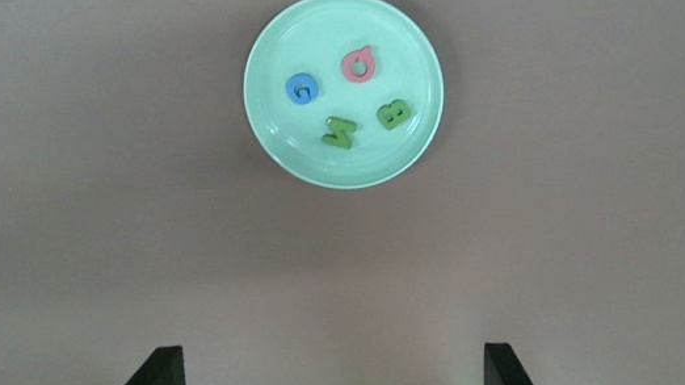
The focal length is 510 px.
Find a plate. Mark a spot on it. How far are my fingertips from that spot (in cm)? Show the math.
Where the fingertips would meet: at (334, 354), depth ≈ 16.4 cm
Plate: at (343, 88), depth ≈ 52.2 cm
Ahead = object depth - fingertip depth = 52.2 - 16.4 = 35.8 cm
Right of the fingertips ≈ -1.4 cm
Down from the fingertips ≈ -14.2 cm
Distance = √(ahead² + right² + down²) = √(35.8² + (-1.4)² + (-14.2)²) = 38.5 cm
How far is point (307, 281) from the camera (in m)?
0.620
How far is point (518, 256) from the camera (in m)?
0.592
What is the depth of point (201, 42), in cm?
51.4
